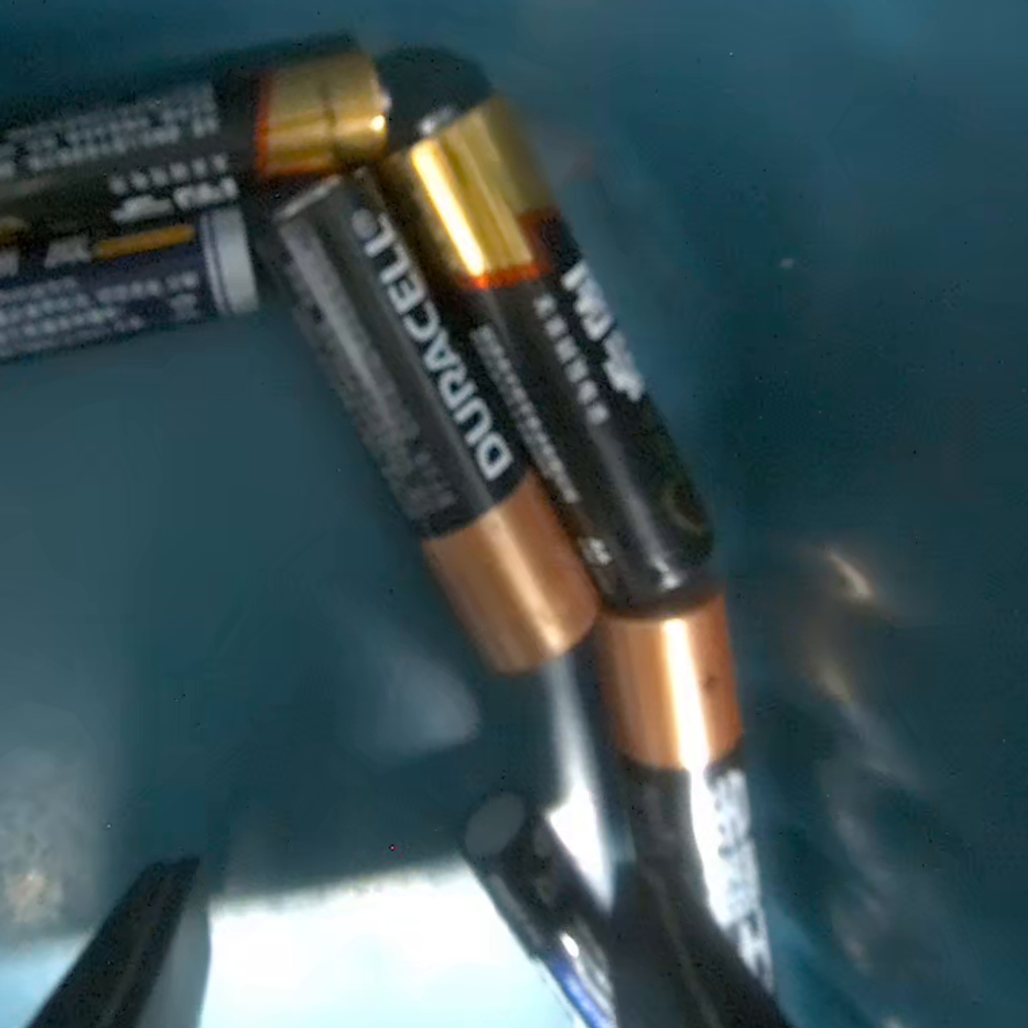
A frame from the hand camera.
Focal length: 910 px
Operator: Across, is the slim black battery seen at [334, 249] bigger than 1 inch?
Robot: No.
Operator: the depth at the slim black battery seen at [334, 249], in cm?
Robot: 8.6 centimetres, roughly.
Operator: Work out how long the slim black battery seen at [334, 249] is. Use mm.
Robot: I'd say 51 millimetres.
